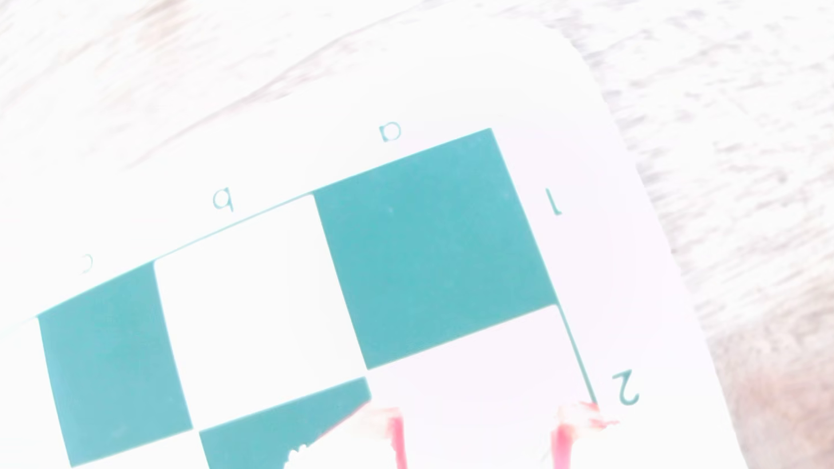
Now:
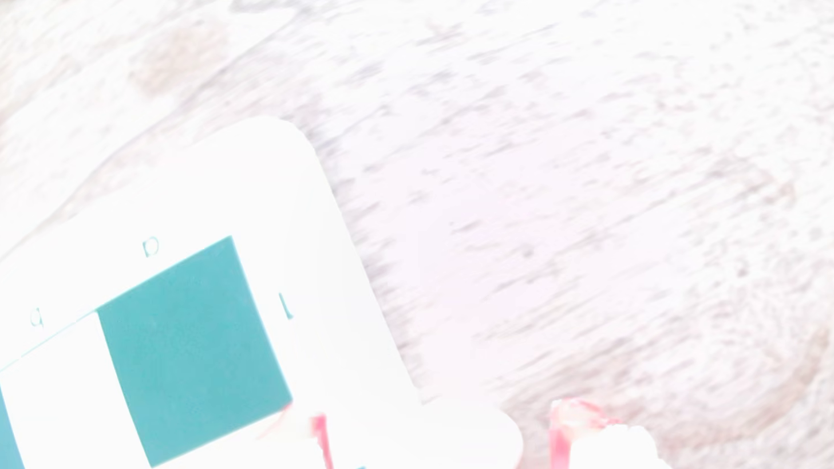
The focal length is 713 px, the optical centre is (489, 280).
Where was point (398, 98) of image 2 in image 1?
[658, 25]
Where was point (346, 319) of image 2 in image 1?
[617, 221]
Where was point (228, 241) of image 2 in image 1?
[487, 134]
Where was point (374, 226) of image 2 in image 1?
[642, 136]
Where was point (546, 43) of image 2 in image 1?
[782, 2]
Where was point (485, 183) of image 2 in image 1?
[743, 112]
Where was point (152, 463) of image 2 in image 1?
[369, 364]
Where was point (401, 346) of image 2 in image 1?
[673, 252]
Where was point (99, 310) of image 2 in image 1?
[316, 193]
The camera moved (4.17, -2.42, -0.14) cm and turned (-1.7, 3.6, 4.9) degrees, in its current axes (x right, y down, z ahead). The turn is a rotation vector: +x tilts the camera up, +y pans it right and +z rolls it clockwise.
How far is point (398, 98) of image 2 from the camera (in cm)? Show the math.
Match in image 1: (658, 25)
Lens distortion: too large to triangulate
Depth by eye ~ 14.2 cm
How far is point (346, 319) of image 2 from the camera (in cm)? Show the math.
Match in image 1: (617, 221)
Lens distortion: small
Corrected for the turn = (617, 221) rotated by (1.7, -3.6, -4.9) degrees = (565, 192)
Disparity in x = 565 - 346 = 219 px
Pixels from centre = 565 - 489 = 76 px
Depth = (focal length * move right - pixels from centre * move ahead) / disparity = (713 * 4.17 - 76 * (-0.14)) / 219 = (2973.21 - (-10.64)) / 219 = 2983.85 / 219 = 13.6 cm
